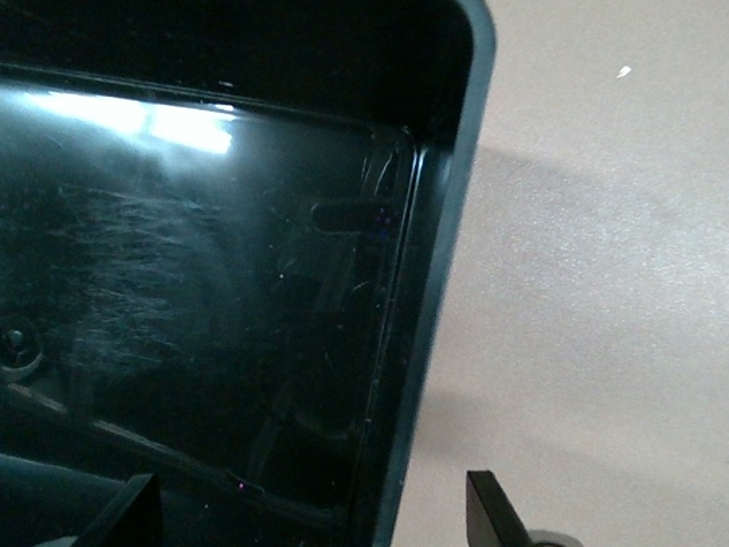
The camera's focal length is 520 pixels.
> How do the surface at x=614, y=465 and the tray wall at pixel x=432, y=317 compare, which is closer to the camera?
the tray wall at pixel x=432, y=317
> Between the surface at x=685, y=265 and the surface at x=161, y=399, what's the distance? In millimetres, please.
~209 mm
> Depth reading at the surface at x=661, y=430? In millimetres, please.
~195 mm
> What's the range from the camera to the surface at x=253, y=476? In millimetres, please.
~213 mm
